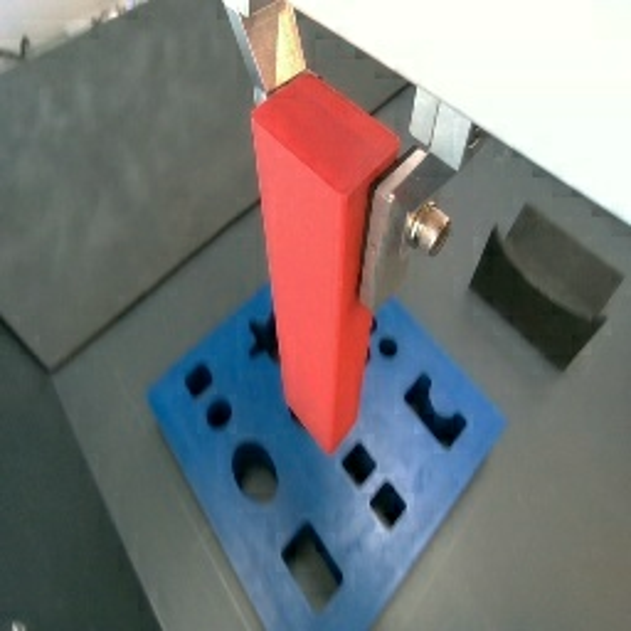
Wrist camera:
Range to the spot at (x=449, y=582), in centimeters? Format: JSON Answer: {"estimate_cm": 32.5}
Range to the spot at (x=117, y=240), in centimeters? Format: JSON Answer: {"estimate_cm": 43.0}
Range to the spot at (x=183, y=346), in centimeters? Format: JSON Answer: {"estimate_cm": 42.5}
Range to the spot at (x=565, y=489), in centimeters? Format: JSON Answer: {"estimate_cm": 35.7}
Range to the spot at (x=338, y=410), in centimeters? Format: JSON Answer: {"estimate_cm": 20.2}
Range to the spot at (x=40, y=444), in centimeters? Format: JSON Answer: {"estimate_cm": 32.9}
